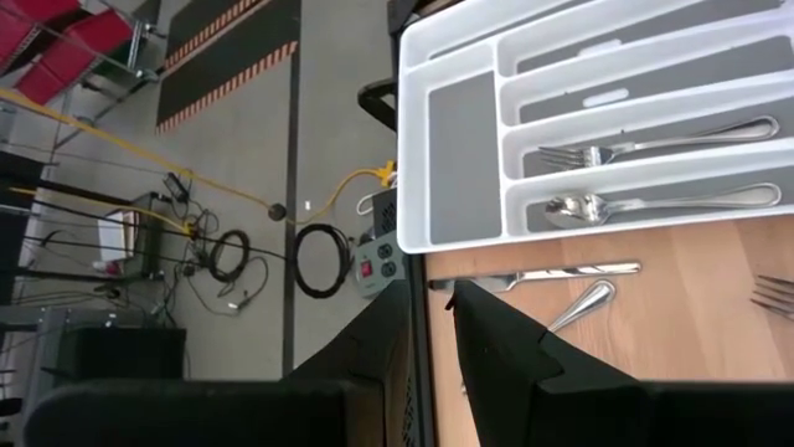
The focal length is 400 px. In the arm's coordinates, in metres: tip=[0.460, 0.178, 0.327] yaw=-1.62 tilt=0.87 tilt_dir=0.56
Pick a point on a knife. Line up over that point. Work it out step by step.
Knife: pixel (546, 272)
Where the gripper would land: (615, 343)
Gap right in the picture ≈ -0.053 m
Gap up in the picture ≈ 0.072 m
Picture right, in the arm's axes = (cos(yaw), sin(yaw)) = (cos(-1.62), sin(-1.62)) = (-0.049, -0.999)
Picture up, in the arm's axes = (-sin(yaw), cos(yaw)) = (0.999, -0.049)
Move = gap right × picture right + gap up × picture up = -0.053 × (-0.049, -0.999) + 0.072 × (0.999, -0.049) = (0.075, 0.049) m
Target = tip + move = (0.460, 0.178) + (0.075, 0.049) = (0.535, 0.227) m
Distance to move = √(0.075² + 0.049²) = 0.090 m
Already lined up (within 0.02 m)? 0.090 ≥ 0.02, so no
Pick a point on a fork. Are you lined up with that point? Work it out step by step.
Fork: pixel (599, 155)
Where the gripper would land: (615, 343)
Gap right in the picture ≈ 0.016 m (measured in the arm's xy plane; from this camera angle, the point appears left of the landing spot)
Gap up in the picture ≈ 0.180 m
Picture right, in the arm's axes = (cos(yaw), sin(yaw)) = (cos(-1.62), sin(-1.62)) = (-0.049, -0.999)
Picture up, in the arm's axes = (-sin(yaw), cos(yaw)) = (0.999, -0.049)
Move = gap right × picture right + gap up × picture up = 0.016 × (-0.049, -0.999) + 0.180 × (0.999, -0.049) = (0.179, -0.025) m
Target = tip + move = (0.460, 0.178) + (0.179, -0.025) = (0.639, 0.153) m
Distance to move = √(0.179² + (-0.025)²) = 0.181 m
Lined up (within 0.02 m)? 0.181 ≥ 0.02, so no
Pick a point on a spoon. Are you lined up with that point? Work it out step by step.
Spoon: pixel (659, 203)
Where the gripper would land: (615, 343)
Gap right in the picture ≈ 0.057 m
Gap up in the picture ≈ 0.122 m
Picture right, in the arm's axes = (cos(yaw), sin(yaw)) = (cos(-1.62), sin(-1.62)) = (-0.049, -0.999)
Picture up, in the arm's axes = (-sin(yaw), cos(yaw)) = (0.999, -0.049)
Move = gap right × picture right + gap up × picture up = 0.057 × (-0.049, -0.999) + 0.122 × (0.999, -0.049) = (0.119, -0.063) m
Target = tip + move = (0.460, 0.178) + (0.119, -0.063) = (0.579, 0.115) m
Distance to move = √(0.119² + (-0.063)²) = 0.135 m
Lined up (within 0.02 m)? 0.135 ≥ 0.02, so no
